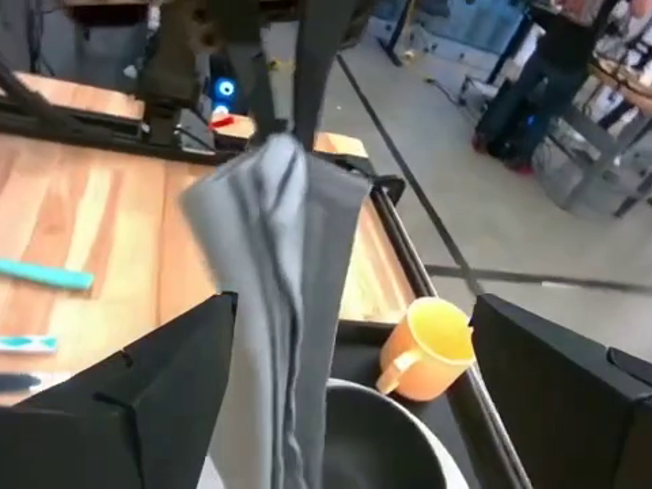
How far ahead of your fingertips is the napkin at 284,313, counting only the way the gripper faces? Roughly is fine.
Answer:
4 centimetres.
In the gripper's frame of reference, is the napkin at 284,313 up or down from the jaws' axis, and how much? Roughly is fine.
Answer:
Down by 2 centimetres.
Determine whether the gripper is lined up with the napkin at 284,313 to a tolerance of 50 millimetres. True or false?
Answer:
True.
